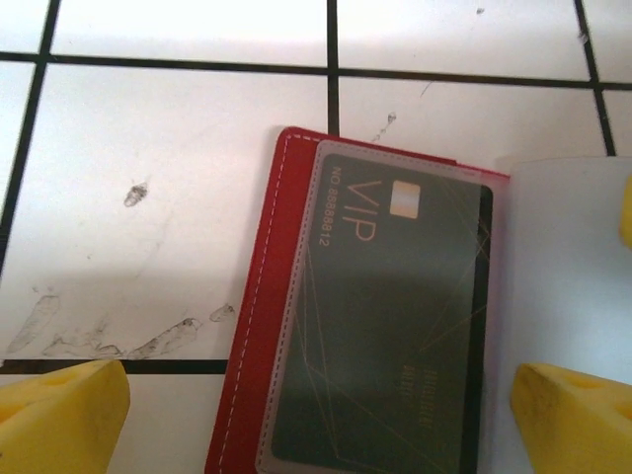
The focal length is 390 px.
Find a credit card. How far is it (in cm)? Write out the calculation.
Location: (395, 327)
Edge pixels: (290, 311), (484, 323)
Size in pixels = √((484 - 290)² + (323 - 311)²) = 194 px
True size ≈ 5.6 cm
Distance = focal length · true size / size in pixels = 390 · 5.6 / 194 = 11.3 cm
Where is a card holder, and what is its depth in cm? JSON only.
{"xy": [259, 327], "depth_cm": 10.6}
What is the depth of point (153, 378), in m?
0.108
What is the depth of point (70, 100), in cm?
12.9
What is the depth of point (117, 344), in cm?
11.0
